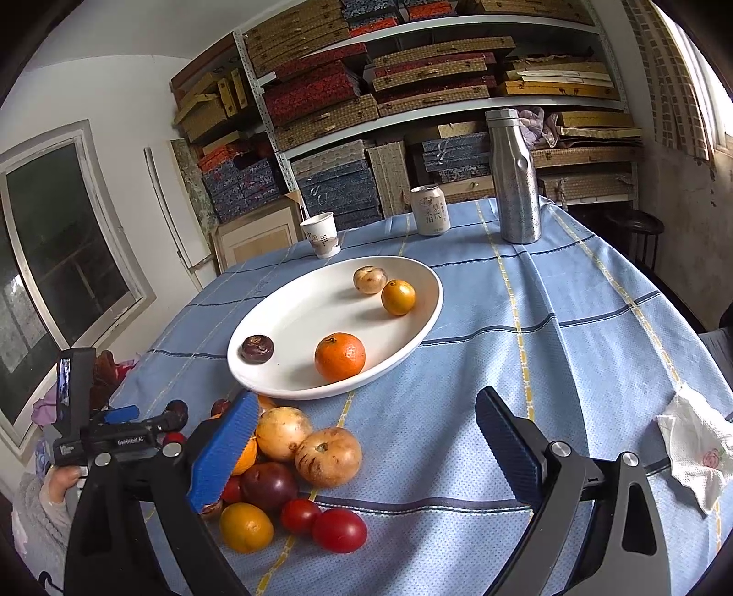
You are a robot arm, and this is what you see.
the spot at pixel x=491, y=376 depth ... 20.7 cm
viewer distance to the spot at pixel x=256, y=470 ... 16.2 cm
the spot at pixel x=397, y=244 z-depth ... 52.4 cm
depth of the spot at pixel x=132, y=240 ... 103.7 cm
